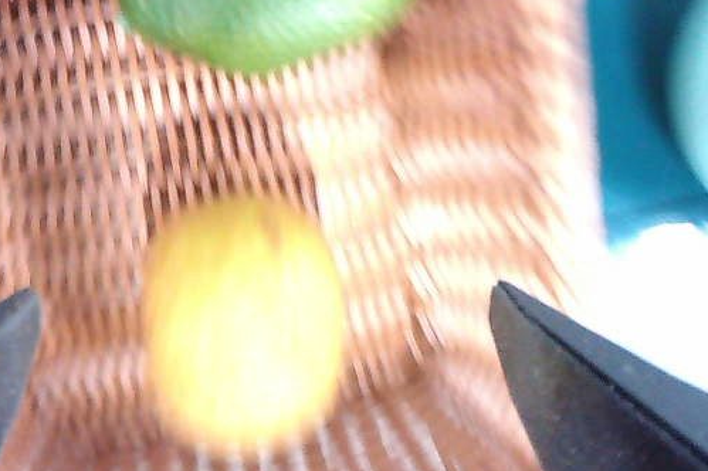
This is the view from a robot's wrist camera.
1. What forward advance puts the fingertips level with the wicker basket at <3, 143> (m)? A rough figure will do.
0.08
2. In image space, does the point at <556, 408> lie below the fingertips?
yes
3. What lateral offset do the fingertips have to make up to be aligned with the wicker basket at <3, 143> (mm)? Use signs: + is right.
-83
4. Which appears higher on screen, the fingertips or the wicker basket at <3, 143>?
the wicker basket at <3, 143>
